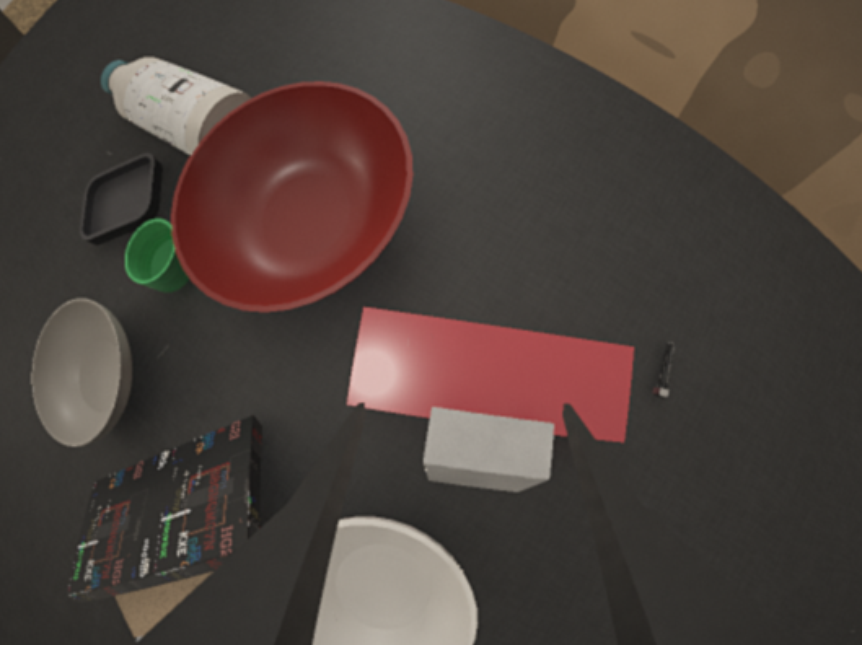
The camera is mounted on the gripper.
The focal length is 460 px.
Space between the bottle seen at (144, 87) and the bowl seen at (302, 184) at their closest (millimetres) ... 6
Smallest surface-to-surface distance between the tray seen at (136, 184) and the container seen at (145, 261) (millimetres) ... 23
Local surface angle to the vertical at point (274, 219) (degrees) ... 90
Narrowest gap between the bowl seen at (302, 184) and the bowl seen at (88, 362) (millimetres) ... 69
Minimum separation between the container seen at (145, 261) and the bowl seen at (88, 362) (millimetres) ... 27
